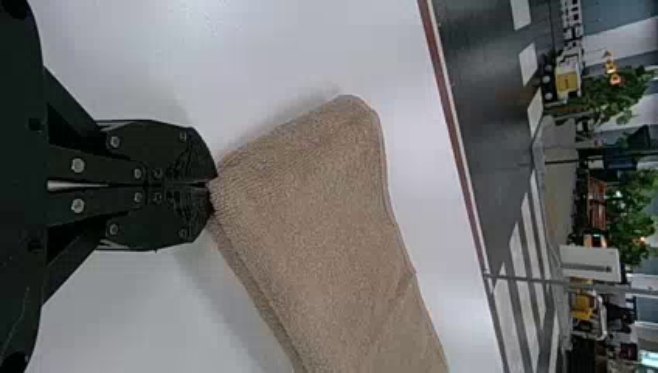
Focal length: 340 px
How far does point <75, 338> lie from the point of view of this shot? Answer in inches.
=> Roughly 6.1 inches from the viewpoint.
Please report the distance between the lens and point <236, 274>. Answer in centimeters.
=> Looks like 22.1 centimeters.
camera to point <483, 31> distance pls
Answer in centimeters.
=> The depth is 398.9 centimeters.
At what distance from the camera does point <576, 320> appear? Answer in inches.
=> That's 288.5 inches.
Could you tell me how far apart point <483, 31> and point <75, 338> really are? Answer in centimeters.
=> Looks like 470.8 centimeters.
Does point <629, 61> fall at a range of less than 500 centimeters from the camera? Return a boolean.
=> false
